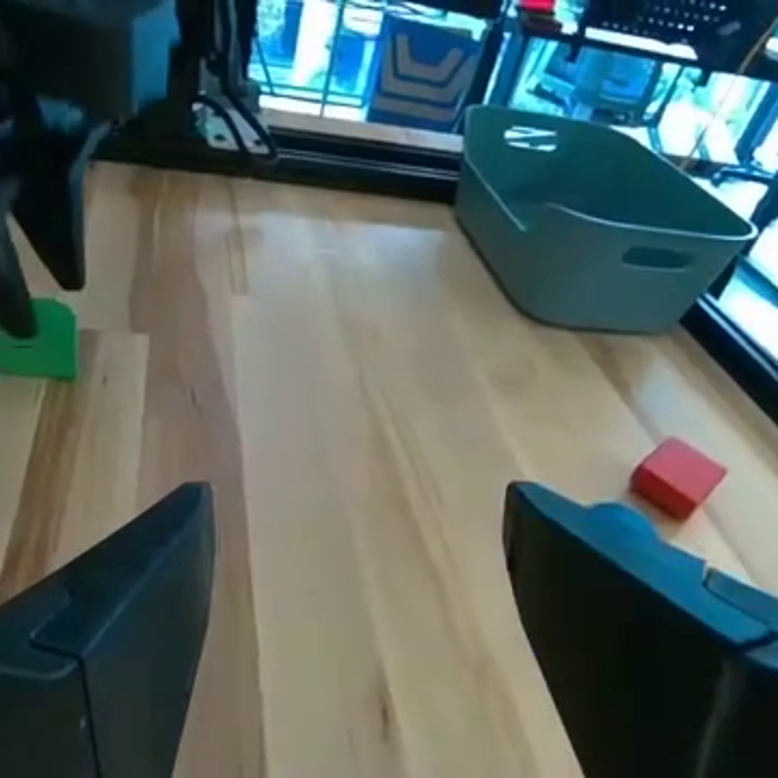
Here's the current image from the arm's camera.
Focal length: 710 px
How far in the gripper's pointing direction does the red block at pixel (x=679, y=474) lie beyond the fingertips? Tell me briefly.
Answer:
Around 19.4 centimetres forward.
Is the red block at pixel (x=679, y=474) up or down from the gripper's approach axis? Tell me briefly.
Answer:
Shift down.
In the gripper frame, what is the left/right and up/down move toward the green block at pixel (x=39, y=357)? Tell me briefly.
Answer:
Shift 12.9 centimetres left and 4.2 centimetres down.
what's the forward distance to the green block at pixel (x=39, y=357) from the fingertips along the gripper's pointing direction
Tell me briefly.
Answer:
Approx. 20.8 centimetres.
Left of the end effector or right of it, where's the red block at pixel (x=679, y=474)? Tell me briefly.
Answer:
The answer is right.
